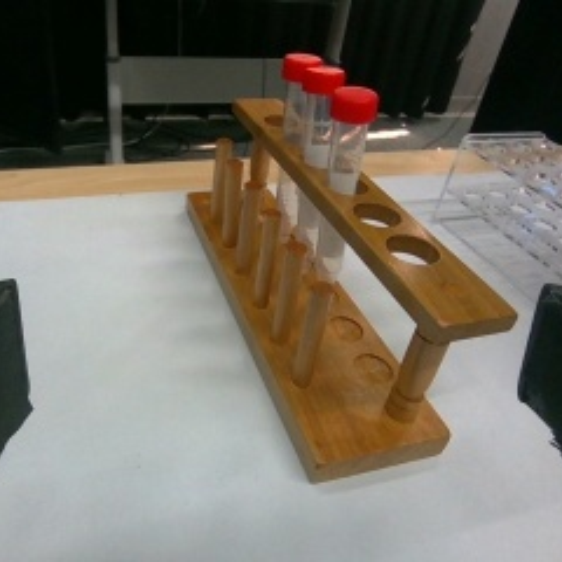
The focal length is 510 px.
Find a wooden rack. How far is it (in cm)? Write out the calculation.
Pixel: (364, 425)
Edge pixels: (257, 365), (398, 209)
Size in the image = sqrt((398 - 257)^2 + (365 - 209)^2) = 210 px
Real size ≈ 10.3 cm
Depth = focal length * real size / size in the image = 510 * 10.3 / 210 = 25.0 cm
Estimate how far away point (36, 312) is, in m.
0.29
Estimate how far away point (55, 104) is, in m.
1.53
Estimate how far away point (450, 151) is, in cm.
61.1
